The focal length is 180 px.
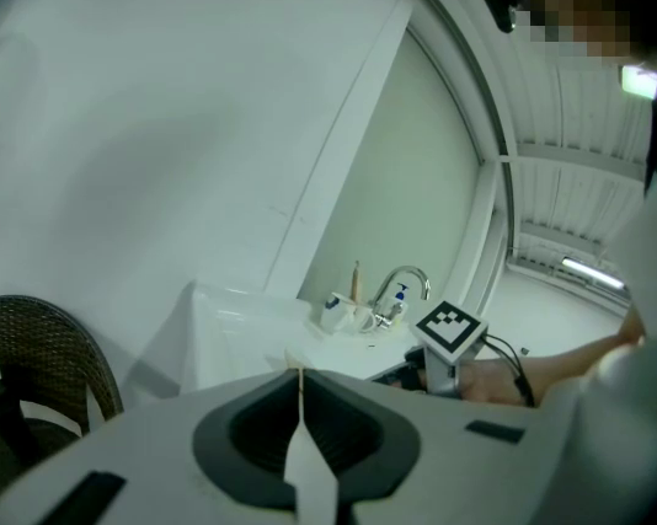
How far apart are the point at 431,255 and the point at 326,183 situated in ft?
3.45

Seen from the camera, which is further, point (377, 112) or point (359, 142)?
point (377, 112)

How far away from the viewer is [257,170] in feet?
1.13

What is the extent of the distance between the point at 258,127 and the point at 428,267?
1.27m

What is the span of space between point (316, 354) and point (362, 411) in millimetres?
349

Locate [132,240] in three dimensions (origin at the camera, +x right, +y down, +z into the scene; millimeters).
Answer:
(-356, -51, 233)

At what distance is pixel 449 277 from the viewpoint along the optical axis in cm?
160.8

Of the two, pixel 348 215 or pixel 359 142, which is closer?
pixel 359 142

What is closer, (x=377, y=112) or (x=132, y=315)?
(x=132, y=315)

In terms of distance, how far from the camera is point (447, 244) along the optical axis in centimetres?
136.5

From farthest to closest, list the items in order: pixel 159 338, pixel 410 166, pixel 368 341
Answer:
1. pixel 410 166
2. pixel 368 341
3. pixel 159 338

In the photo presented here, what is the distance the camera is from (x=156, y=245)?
0.26 metres

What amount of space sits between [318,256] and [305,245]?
0.20 metres

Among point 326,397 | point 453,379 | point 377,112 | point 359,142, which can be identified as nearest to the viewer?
point 326,397

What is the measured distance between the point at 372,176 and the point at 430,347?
0.70 meters

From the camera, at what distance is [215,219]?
1.050 feet

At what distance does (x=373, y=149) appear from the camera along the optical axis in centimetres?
68.4

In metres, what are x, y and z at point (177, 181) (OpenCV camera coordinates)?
(-0.269, -0.157, 0.263)

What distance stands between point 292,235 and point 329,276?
311 mm

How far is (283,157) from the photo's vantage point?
1.207 ft

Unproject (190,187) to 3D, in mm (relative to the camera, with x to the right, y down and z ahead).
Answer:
(-251, -146, 279)

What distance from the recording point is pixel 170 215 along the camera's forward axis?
269 millimetres

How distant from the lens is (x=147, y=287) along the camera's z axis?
10.30 inches
